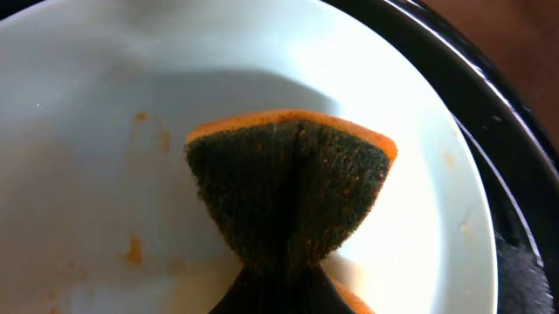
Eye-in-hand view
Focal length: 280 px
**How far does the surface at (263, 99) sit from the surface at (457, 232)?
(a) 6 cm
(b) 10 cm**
(b)

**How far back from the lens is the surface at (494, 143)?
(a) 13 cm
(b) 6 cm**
(a)

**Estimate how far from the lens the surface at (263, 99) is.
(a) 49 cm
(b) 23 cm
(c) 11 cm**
(c)

